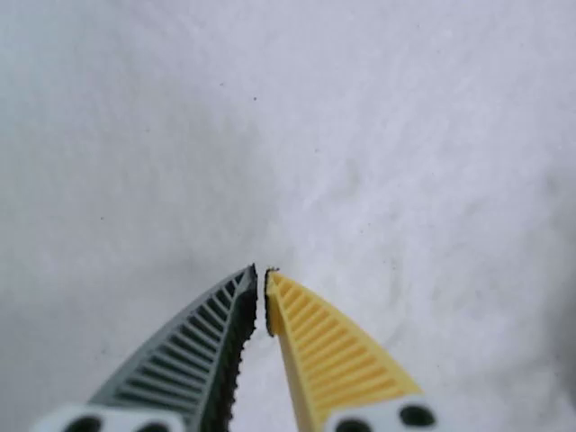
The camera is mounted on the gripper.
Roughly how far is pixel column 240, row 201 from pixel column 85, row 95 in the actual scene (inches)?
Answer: Approx. 3 in.
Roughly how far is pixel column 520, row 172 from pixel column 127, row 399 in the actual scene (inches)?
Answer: Approx. 6 in.
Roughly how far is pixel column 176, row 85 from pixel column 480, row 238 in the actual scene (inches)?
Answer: Approx. 5 in.
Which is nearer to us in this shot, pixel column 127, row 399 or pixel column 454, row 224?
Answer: Pixel column 127, row 399.
